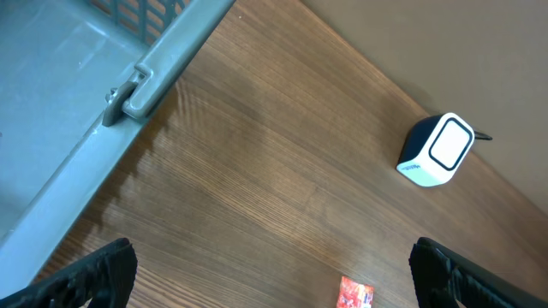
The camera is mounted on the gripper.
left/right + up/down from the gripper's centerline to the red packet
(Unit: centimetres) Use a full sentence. To center the red packet on the tool axis, the gripper moves 13.4 cm to the right and 34.2 cm down.
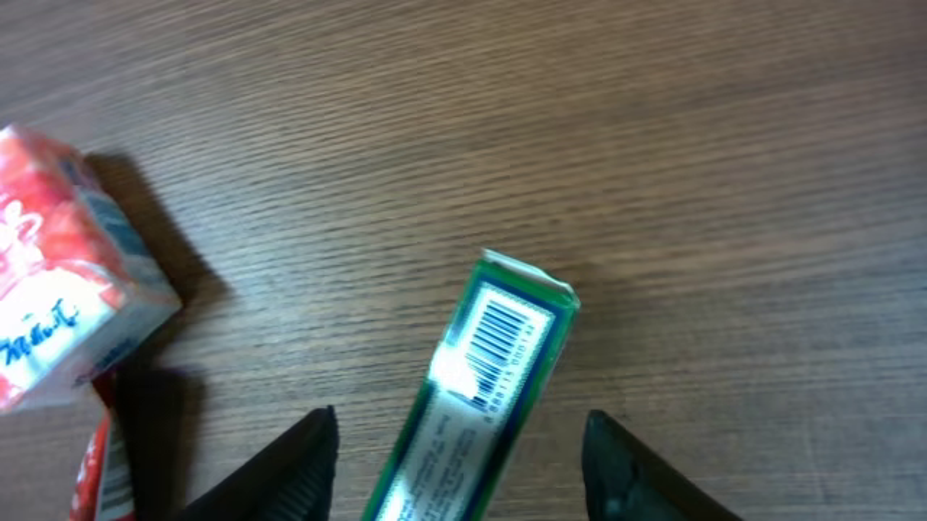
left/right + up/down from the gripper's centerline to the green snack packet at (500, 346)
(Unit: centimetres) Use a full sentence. To center the green snack packet on the tool axis, the gripper moves 0.9 cm to the right and 1.1 cm up.
